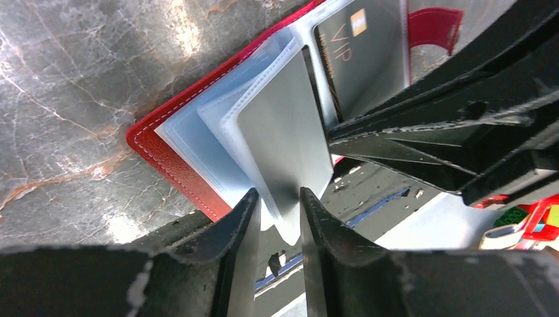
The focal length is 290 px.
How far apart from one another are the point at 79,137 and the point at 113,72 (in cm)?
2.8

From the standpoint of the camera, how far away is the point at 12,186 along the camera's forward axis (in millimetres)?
104

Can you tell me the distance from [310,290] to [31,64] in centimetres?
11.8

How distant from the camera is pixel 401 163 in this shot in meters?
0.170

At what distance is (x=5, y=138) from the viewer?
96 millimetres

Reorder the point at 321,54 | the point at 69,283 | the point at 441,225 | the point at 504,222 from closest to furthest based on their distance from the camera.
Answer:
the point at 69,283
the point at 321,54
the point at 441,225
the point at 504,222

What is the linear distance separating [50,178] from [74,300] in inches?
4.13

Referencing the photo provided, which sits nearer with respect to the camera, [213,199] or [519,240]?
[213,199]

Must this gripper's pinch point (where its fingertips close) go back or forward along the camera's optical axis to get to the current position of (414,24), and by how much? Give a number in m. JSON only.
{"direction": "forward", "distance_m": 0.019}

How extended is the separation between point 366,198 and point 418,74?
107mm

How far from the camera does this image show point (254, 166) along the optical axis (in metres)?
0.116

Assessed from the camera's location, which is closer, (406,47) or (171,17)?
(171,17)

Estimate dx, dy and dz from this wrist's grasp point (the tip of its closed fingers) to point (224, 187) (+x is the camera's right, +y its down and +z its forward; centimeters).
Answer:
(-2.9, -0.4, 0.0)

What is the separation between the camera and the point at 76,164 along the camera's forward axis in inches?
4.40

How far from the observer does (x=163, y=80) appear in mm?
115

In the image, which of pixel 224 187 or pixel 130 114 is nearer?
pixel 130 114

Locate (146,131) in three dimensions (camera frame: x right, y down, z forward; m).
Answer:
(-0.057, -0.012, 0.118)

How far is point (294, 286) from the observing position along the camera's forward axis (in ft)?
0.811

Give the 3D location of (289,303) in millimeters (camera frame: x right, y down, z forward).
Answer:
(4, 130, 257)

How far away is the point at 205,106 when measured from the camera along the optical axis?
0.382 ft

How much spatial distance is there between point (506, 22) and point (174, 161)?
0.500ft

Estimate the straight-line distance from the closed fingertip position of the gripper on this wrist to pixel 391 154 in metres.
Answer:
0.071

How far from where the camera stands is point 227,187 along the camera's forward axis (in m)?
0.150

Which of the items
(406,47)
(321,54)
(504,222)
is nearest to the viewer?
(321,54)

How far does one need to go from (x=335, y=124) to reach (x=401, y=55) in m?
0.061

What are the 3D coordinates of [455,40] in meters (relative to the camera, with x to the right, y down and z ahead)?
(0.102, -0.071, 0.168)

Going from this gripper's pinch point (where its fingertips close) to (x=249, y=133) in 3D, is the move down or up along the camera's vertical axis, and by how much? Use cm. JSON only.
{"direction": "up", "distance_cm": 2.8}
